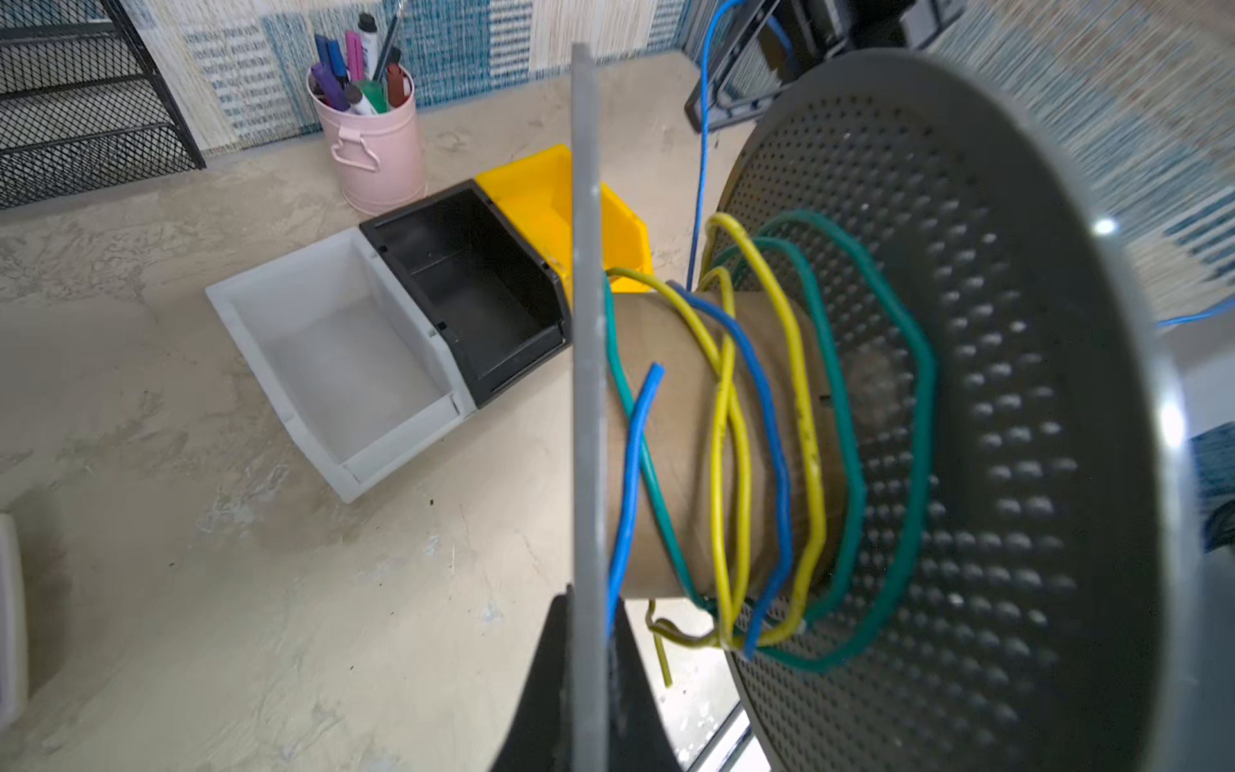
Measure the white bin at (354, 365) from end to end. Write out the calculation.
Real span ≈ 18.6 cm
Endpoints: (278, 258), (413, 455)
Span in the image = √((413 − 278)² + (455 − 258)²) = 239 px
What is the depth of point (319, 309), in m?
0.412
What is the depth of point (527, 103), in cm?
63.9
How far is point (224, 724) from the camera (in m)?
0.288
